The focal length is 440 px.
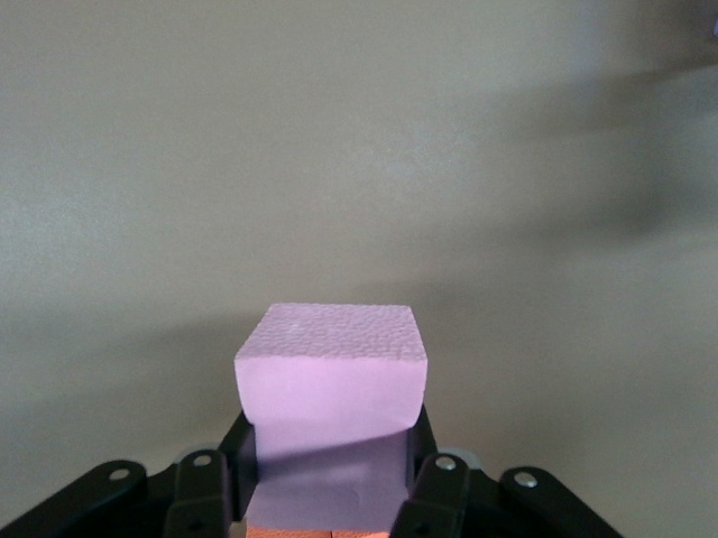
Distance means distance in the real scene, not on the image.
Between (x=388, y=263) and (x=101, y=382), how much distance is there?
22.0cm

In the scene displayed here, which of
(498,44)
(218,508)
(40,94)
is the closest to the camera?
(218,508)

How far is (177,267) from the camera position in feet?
0.989

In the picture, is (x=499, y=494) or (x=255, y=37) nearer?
(x=499, y=494)

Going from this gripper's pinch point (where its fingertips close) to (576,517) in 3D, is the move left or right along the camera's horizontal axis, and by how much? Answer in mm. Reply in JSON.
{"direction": "right", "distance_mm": 57}

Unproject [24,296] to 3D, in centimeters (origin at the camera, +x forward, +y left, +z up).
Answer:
(28.5, 22.4, -1.5)

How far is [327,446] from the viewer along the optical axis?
0.457ft

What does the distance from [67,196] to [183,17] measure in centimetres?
14.2

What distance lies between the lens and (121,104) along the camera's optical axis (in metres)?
0.285

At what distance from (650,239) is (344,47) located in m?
0.299

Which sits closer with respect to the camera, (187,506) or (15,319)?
(187,506)

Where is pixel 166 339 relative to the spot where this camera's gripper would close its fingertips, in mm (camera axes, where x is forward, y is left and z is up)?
(141, 128, 16)

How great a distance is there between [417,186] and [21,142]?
10.46 inches

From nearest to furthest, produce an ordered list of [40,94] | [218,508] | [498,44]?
[218,508], [40,94], [498,44]

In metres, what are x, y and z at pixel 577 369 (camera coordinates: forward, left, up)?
(0.371, -0.184, -0.082)

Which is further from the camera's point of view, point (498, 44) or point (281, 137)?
point (498, 44)

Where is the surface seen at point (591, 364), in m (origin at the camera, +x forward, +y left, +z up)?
(0.373, -0.198, -0.079)

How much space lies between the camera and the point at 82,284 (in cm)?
29.1

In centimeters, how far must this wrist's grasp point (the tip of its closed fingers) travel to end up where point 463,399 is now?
21.4

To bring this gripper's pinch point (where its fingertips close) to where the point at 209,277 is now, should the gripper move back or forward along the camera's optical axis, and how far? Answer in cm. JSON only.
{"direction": "forward", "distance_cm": 14.2}

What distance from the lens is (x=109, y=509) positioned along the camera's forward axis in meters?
0.097

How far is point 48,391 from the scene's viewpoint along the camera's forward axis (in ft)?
0.963

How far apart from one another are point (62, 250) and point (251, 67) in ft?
0.582

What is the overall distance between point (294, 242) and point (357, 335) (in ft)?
0.580

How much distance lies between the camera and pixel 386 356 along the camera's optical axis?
0.135m

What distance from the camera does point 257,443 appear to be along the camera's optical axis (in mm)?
142

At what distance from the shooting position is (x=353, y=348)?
0.141 metres
